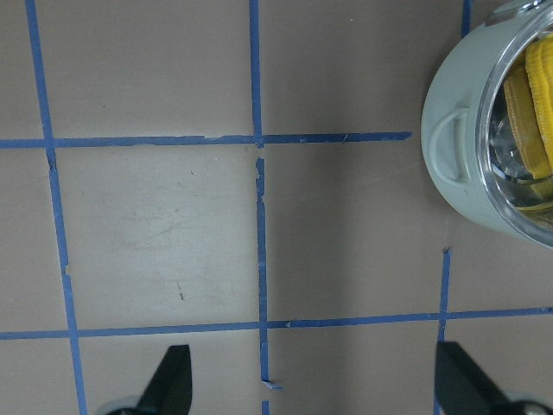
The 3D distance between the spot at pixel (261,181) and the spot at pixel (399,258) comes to 0.203 m.
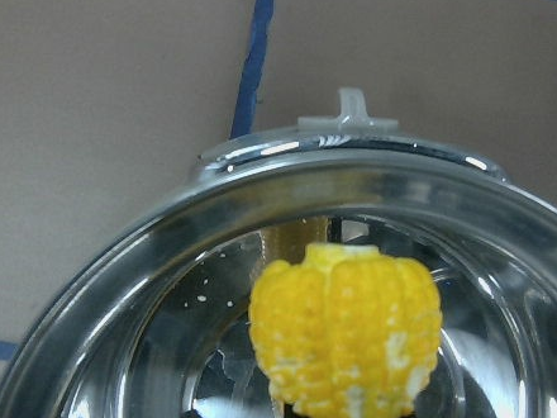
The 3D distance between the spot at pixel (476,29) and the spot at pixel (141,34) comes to 0.172 m.
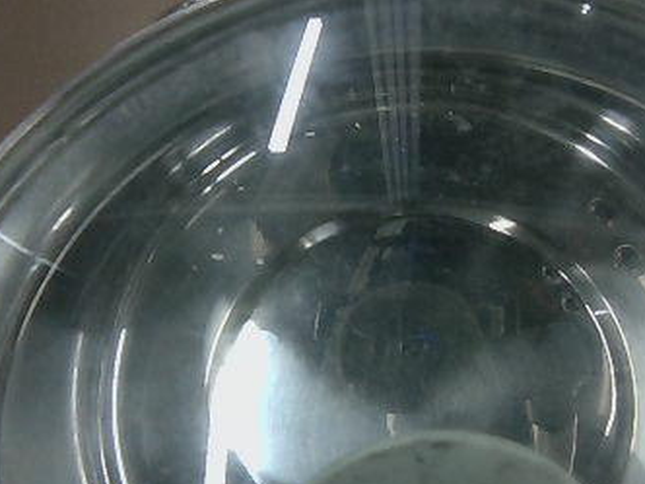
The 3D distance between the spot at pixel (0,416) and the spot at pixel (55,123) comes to 0.065 m.
